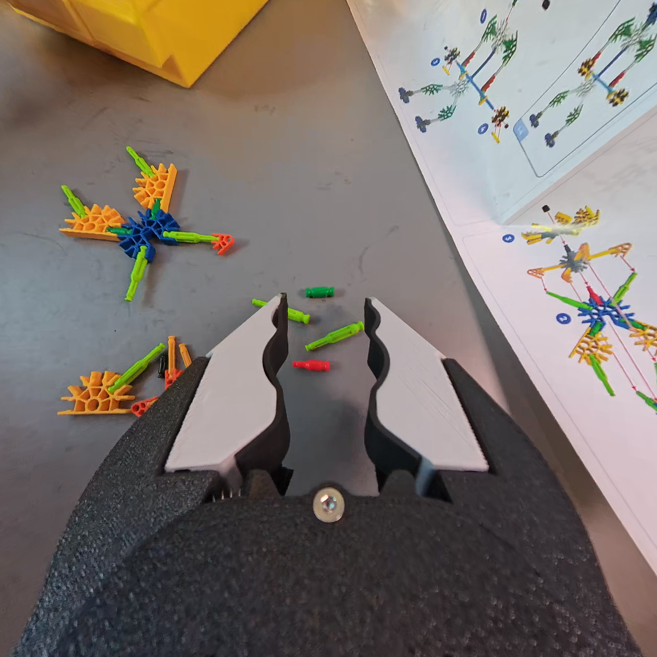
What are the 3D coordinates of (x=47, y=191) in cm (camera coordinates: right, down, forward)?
(-20.1, -9.8, 19.7)

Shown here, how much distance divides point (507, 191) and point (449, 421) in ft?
0.593

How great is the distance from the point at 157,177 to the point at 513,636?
0.854 ft

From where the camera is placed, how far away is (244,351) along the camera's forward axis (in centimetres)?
9.7

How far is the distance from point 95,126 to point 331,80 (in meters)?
0.188

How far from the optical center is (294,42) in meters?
0.235

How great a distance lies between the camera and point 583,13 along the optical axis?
5.48 inches

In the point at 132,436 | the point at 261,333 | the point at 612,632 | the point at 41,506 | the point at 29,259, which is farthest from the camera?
the point at 29,259

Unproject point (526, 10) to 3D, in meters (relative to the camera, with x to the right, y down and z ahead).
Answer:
(0.116, -0.187, 0.162)

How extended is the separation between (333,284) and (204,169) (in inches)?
5.15

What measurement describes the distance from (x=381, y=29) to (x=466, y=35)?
75mm

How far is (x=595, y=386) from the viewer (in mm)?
139

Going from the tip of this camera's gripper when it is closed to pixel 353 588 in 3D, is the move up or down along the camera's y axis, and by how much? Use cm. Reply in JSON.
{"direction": "down", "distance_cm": 5.4}

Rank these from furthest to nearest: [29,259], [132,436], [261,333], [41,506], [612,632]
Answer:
[29,259]
[41,506]
[261,333]
[132,436]
[612,632]

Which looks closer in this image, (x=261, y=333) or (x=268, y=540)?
(x=268, y=540)

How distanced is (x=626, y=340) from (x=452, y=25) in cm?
25.6

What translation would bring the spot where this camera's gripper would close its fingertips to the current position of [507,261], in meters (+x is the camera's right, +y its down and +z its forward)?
(0.114, -0.028, 0.023)

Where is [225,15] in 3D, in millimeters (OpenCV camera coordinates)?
(-80, -244, 215)

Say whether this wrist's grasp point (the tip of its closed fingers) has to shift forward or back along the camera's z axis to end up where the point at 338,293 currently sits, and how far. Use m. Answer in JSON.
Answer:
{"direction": "forward", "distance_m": 0.024}

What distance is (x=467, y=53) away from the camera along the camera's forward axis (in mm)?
204

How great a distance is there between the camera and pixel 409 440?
0.068 metres

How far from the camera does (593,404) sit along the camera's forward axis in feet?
0.447

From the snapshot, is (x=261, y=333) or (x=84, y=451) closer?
(x=261, y=333)

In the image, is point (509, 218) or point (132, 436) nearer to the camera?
point (132, 436)

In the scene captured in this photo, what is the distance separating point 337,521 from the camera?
5.1 cm

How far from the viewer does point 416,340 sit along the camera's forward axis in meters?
0.103

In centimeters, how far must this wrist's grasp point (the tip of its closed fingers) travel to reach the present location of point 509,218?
13.5
